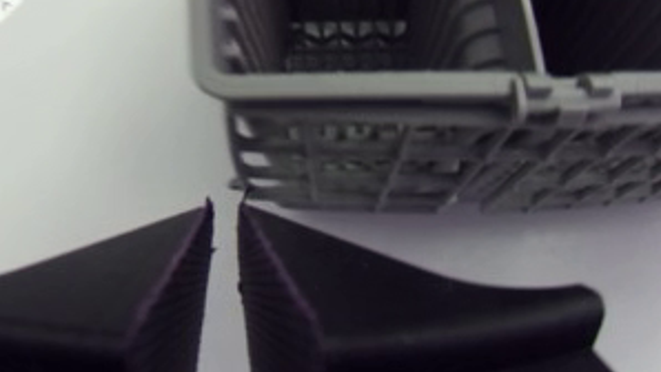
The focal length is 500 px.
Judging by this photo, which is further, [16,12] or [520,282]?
[16,12]

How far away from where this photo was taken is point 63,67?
7.96 inches

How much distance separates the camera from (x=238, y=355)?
0.585 ft

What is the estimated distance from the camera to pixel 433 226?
7.41 inches

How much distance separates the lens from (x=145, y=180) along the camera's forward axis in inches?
7.56

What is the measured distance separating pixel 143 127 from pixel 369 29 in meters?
0.10

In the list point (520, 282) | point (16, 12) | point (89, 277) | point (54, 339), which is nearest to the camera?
point (54, 339)

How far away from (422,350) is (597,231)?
17.5cm

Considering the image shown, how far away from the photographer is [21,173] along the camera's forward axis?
0.19m

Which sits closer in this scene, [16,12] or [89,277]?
[89,277]

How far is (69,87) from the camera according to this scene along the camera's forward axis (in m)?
0.20

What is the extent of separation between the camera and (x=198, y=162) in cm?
19.3

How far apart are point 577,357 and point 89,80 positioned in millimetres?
212

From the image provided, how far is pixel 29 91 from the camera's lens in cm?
20.0

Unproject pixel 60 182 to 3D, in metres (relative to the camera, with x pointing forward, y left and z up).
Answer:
(0.192, 0.113, -0.002)

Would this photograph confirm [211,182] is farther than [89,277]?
Yes

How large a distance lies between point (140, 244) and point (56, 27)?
0.19m

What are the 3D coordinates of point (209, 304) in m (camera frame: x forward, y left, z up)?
(0.182, 0.043, -0.046)

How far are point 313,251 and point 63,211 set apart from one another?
6.14 inches

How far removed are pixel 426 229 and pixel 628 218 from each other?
90mm

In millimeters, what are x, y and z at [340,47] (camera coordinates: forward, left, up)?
(200, -5, 56)

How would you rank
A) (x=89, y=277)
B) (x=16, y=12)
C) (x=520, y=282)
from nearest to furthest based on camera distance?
1. (x=89, y=277)
2. (x=520, y=282)
3. (x=16, y=12)

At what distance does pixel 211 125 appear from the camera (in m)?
0.20
